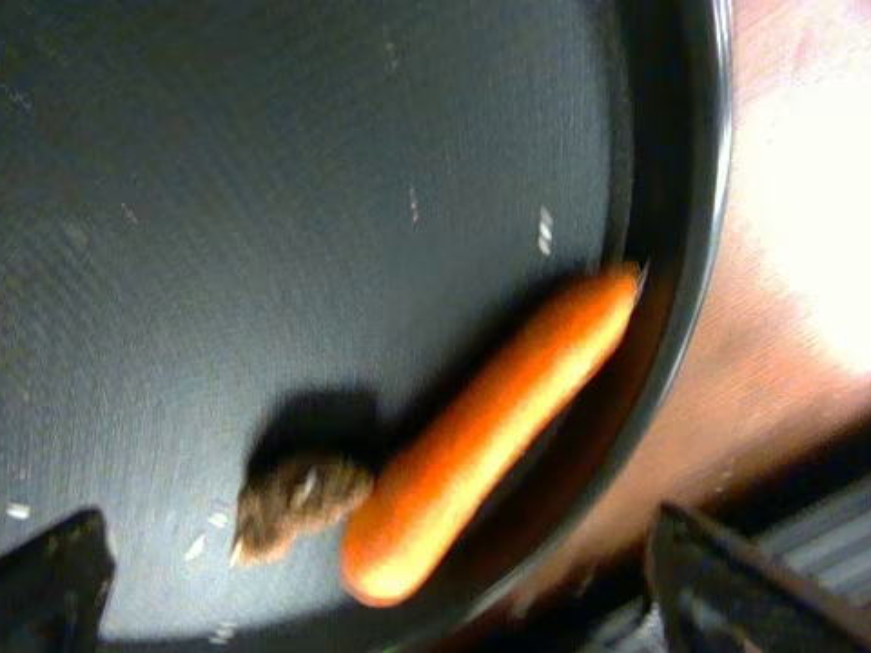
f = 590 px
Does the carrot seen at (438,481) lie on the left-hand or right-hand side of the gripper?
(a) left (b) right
b
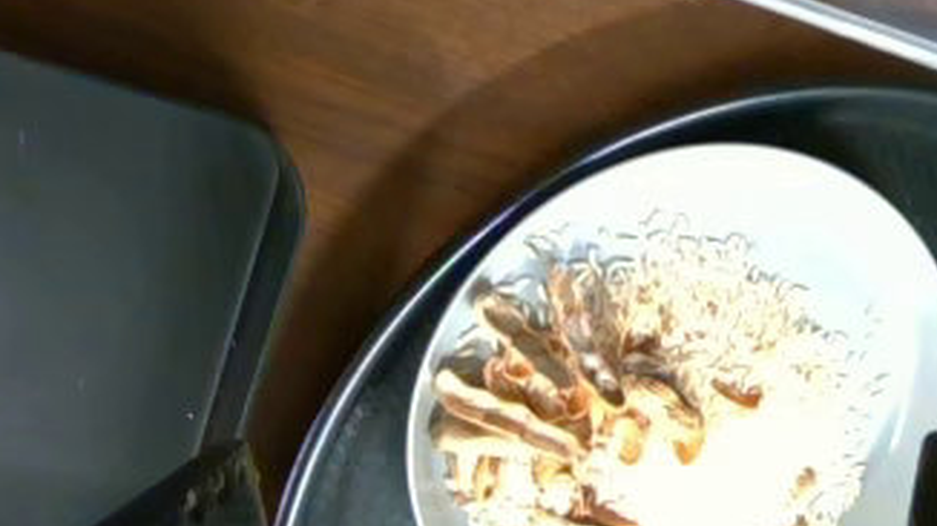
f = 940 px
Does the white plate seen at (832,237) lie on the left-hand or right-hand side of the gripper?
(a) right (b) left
a
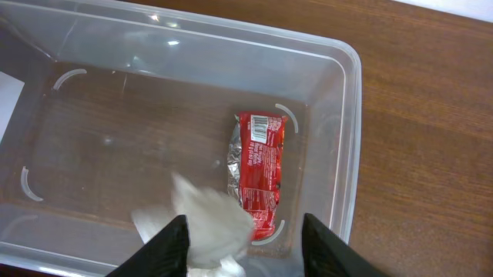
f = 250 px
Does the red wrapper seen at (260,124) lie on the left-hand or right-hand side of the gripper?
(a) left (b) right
b
